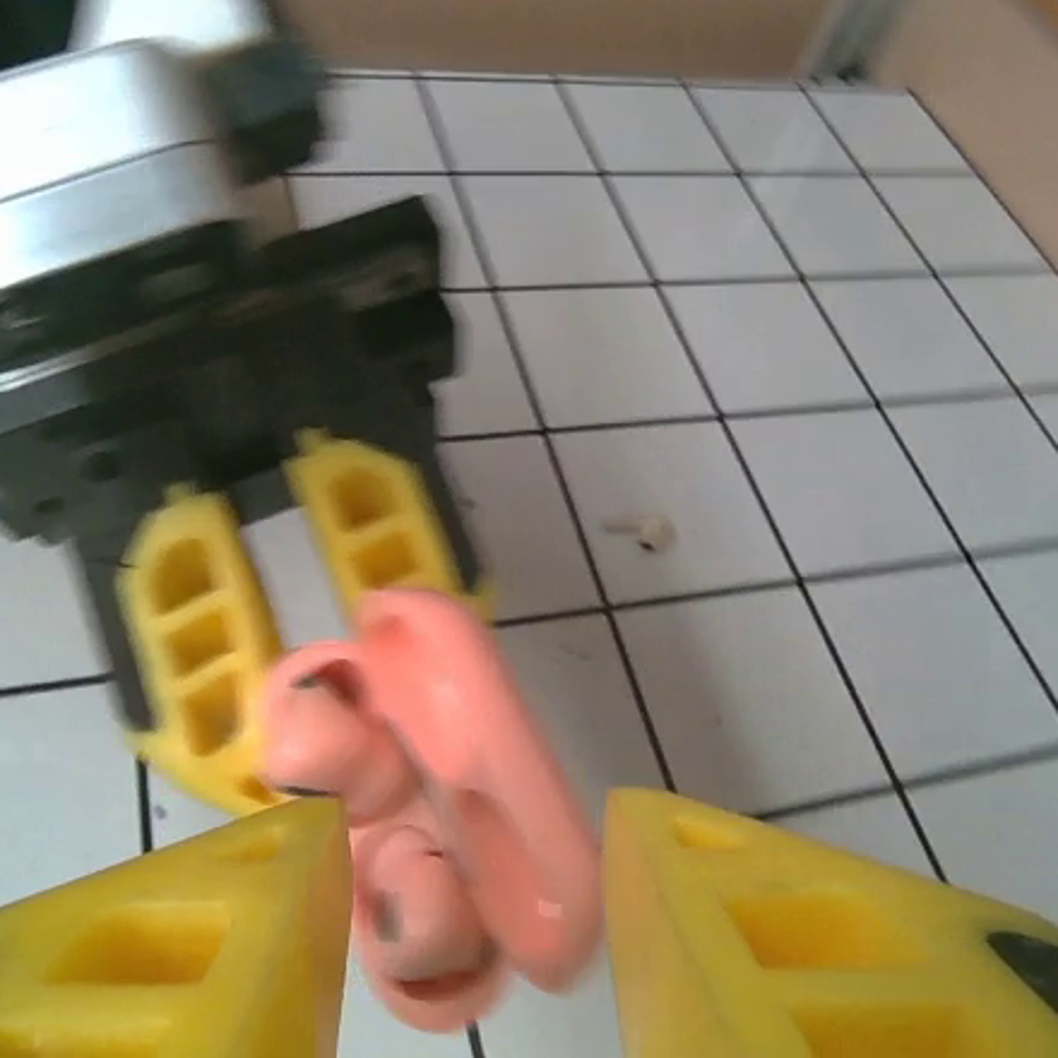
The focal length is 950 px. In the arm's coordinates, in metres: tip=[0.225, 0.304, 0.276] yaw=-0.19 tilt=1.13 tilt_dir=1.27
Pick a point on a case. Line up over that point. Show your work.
Case: pixel (489, 770)
Spot straight below the gripper: (402, 944)
Offset right in the image ≈ 0.009 m
Offset up in the image ≈ 0.018 m
Image right, in the arm's axes = (cos(yaw), sin(yaw)) = (cos(-0.19), sin(-0.19)) = (0.982, -0.189)
Image up, in the arm's axes = (-sin(yaw), cos(yaw)) = (0.189, 0.982)
Move = offset right * image right + offset up * image up = 0.009 * (0.982, -0.189) + 0.018 * (0.189, 0.982) = (0.012, 0.016) m
New position = tip + move = (0.225, 0.304) + (0.012, 0.016) = (0.237, 0.320) m
Distance to move = sqrt(0.012^2 + 0.016^2) = 0.02000 m
Lined up already (within 0.02 m)? 0.02000 >= 0.02, so no
